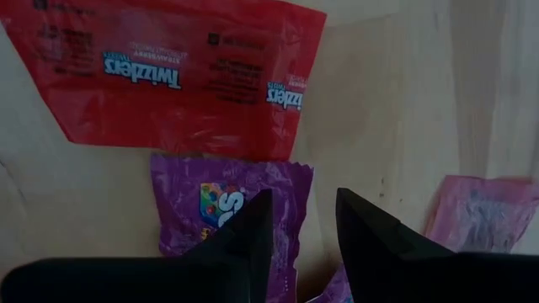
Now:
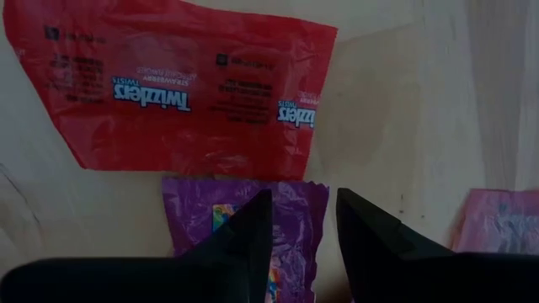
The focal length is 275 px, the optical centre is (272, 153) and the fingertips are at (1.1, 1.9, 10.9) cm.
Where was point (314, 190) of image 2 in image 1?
[299, 171]
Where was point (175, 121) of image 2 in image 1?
[165, 98]
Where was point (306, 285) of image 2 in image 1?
[288, 262]
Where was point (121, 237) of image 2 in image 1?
[107, 213]
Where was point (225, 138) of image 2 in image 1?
[214, 117]
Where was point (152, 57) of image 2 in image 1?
[144, 33]
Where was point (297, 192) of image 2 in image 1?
[283, 172]
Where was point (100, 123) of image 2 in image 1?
[90, 97]
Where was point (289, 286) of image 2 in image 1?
[273, 263]
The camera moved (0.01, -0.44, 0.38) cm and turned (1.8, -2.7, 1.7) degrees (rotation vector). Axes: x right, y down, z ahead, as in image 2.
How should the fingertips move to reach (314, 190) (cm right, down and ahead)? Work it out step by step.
Same point in image 1: (299, 171)
Lens distortion: small
Without the rotation = (299, 171) rotated by (-1.8, 2.7, -1.7) degrees = (313, 179)
Disparity in y = 179 − 190 = -11 px
Pixels from centre = 179 − 153 = 26 px
Depth = (focal length × move down − pixels from centre × move ahead) ÷ disparity = (275 × (-0.44) − 26 × 0.38) ÷ (-11) = (-121 − 9.88) ÷ (-11) = -130.88 ÷ (-11) = 11.9 cm
Right of the camera = (x − centre x) × depth ÷ focal length = (314 − 272) × 11.9 ÷ 275 = 1.8 cm
Down from the camera = (y − centre y) × depth ÷ focal length = (190 − 153) × 11.9 ÷ 275 = 1.6 cm
From the fingertips = (right, down, depth) − fingertips = (1.8, 1.6, 11.9) − (1.1, 1.9, 10.9) = (0.7, -0.3, 1.0) cm
If I closed now, would that point be between the fingertips? maybe
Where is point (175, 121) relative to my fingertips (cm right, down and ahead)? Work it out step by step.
Same point in image 1: (165, 98)
Lens distortion: small
Without the rotation = (165, 98) rotated by (-1.8, 2.7, -1.7) degrees = (179, 111)
Disparity in y = 111 − 121 = -10 px
Pixels from centre = 111 − 153 = -42 px
Depth = (focal length × move down − pixels from centre × move ahead) ÷ disparity = (275 × (-0.44) − (-42) × 0.38) ÷ (-10) = (-121 − (-15.96)) ÷ (-10) = -105.04 ÷ (-10) = 10.5 cm
Right of the camera = (x − centre x) × depth ÷ focal length = (175 − 272) × 10.5 ÷ 275 = -3.7 cm
Down from the camera = (y − centre y) × depth ÷ focal length = (121 − 153) × 10.5 ÷ 275 = -1.2 cm
From the fingertips = (right, down, depth) − fingertips = (-3.7, -1.2, 10.5) − (1.1, 1.9, 10.9) = (-4.8, -3.1, -0.4) cm
If I closed now, would that point be between the fingertips? no
